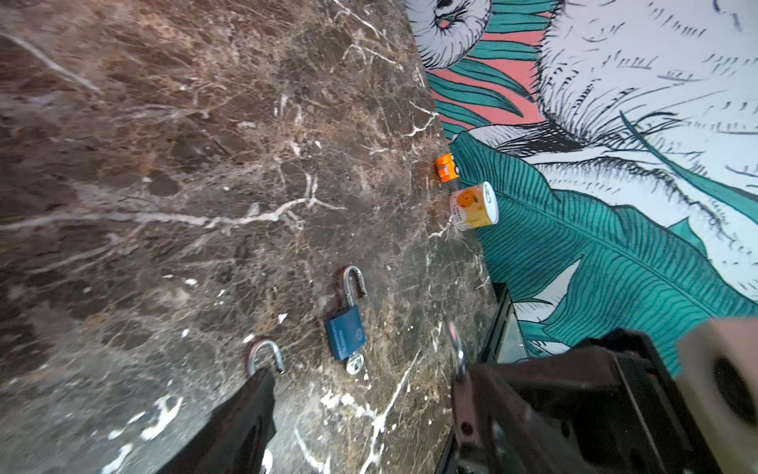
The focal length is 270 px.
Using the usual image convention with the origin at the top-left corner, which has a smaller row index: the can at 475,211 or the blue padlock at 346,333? the can
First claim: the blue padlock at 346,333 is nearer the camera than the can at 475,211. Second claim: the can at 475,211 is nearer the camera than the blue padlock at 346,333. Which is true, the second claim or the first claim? the first claim
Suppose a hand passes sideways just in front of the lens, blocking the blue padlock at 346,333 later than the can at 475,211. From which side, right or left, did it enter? right
